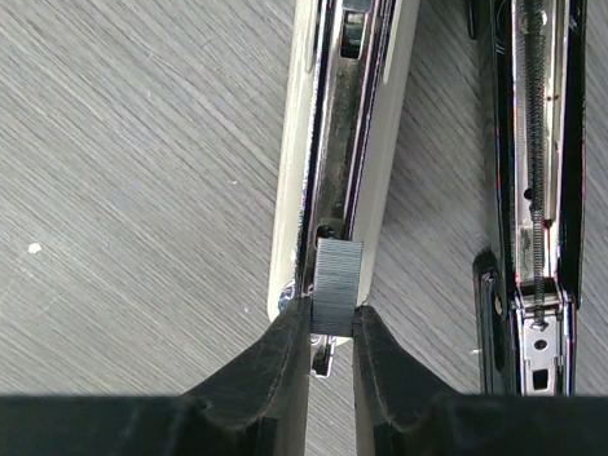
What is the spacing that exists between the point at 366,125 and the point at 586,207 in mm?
85

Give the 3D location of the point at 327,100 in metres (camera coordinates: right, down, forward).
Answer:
(0.006, -0.032, 0.128)

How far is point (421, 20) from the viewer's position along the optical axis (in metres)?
0.141

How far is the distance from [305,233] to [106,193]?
78mm

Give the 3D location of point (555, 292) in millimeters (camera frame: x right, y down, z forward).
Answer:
(77, 20, 149)

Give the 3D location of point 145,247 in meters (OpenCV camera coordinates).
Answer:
(-0.058, 0.007, 0.189)

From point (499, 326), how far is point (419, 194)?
0.176 ft

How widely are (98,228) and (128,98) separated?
0.051m

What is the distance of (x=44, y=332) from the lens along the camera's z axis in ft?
0.709

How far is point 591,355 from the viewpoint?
0.616ft

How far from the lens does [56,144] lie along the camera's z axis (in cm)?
17.4

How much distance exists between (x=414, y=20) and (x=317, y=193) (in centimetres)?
5.1

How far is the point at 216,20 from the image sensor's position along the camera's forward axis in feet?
0.488

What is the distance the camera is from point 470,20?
0.136 m

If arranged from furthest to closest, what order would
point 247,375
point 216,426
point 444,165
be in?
point 444,165 > point 247,375 > point 216,426

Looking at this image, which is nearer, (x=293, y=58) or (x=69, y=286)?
(x=293, y=58)

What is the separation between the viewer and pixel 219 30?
150 mm

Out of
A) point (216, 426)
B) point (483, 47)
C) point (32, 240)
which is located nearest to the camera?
point (216, 426)

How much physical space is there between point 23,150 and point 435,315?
0.509 ft

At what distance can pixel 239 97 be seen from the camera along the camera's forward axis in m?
0.158

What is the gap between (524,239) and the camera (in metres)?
0.145

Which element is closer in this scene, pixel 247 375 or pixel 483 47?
pixel 247 375

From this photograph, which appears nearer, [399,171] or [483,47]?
[483,47]
